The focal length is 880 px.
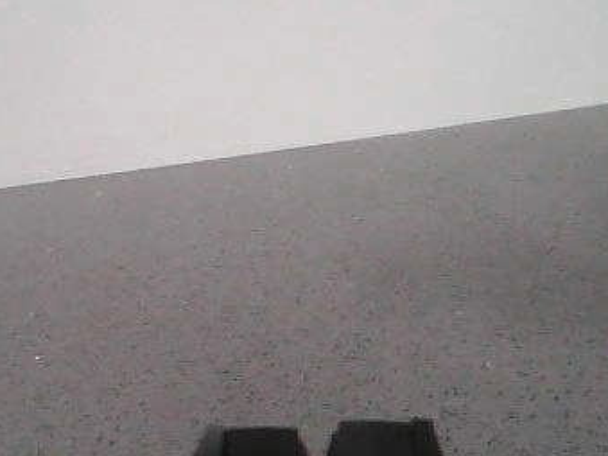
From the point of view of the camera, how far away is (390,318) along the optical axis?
0.405 m

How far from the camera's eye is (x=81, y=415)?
0.355 metres

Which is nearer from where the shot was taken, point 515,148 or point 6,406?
point 6,406

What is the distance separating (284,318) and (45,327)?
0.120 meters

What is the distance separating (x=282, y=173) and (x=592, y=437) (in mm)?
369

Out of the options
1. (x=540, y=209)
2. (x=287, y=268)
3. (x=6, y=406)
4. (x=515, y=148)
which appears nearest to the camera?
(x=6, y=406)

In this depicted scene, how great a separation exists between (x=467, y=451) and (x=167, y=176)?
1.338 feet

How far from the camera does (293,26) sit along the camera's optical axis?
26.78 inches

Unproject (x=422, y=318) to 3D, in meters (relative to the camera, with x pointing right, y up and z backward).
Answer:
(0.054, -0.041, -0.402)

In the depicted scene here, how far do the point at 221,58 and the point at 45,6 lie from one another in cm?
13.2

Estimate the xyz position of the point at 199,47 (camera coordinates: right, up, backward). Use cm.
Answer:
(-7.9, 13.6, -68.0)

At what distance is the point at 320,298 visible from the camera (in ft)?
1.421

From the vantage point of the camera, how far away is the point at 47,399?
14.55 inches

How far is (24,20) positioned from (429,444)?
2.039 ft

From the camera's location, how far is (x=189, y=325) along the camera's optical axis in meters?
0.423

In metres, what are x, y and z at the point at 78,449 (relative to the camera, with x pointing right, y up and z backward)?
(-0.085, -0.083, -0.332)

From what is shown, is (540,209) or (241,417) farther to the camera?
(540,209)

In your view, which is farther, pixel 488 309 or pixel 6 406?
pixel 488 309

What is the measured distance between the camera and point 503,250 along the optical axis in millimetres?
465

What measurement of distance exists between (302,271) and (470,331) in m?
0.113

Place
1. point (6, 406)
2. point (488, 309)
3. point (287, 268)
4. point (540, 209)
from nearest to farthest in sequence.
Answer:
1. point (6, 406)
2. point (488, 309)
3. point (287, 268)
4. point (540, 209)

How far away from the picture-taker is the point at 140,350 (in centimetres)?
40.3

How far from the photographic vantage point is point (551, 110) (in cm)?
71.9
